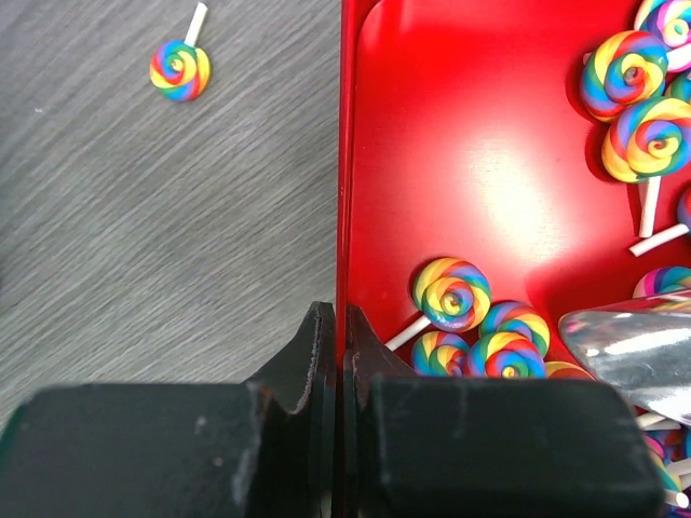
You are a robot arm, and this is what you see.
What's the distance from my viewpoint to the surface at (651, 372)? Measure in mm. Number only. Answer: 134
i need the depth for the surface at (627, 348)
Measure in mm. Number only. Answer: 137
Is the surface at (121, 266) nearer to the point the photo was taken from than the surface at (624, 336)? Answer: No
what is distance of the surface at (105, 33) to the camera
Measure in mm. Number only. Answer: 189
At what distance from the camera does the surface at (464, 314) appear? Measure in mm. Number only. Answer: 149
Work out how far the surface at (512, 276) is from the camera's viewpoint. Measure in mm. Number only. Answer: 155
